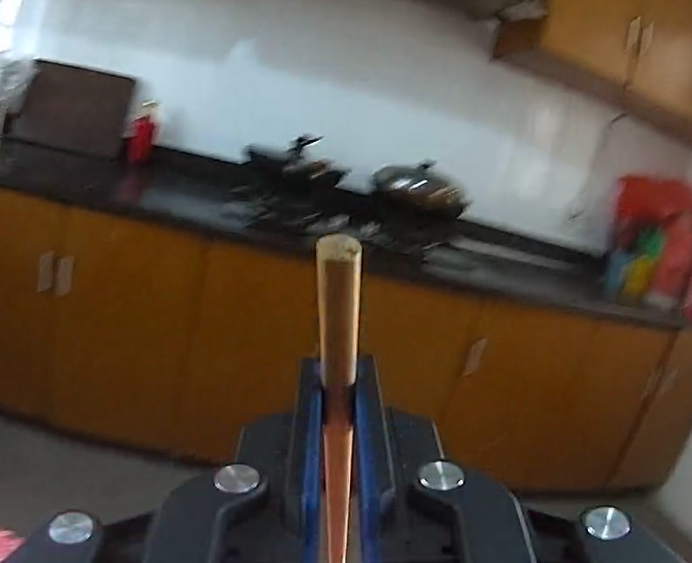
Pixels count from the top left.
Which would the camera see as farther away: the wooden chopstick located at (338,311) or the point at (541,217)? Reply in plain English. In terms of distance to the camera, between the wooden chopstick located at (338,311) and the point at (541,217) the larger belongs to the point at (541,217).
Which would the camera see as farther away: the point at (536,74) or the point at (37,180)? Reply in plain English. In terms of distance to the camera, between the point at (536,74) and the point at (37,180) the larger belongs to the point at (536,74).
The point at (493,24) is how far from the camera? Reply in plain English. Measured from the camera, the point at (493,24) is 178 cm away.
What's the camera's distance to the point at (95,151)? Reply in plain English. Looking through the camera, the point at (95,151) is about 164 cm away.
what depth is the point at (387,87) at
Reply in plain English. The estimated depth of the point at (387,87) from the camera is 181 cm.
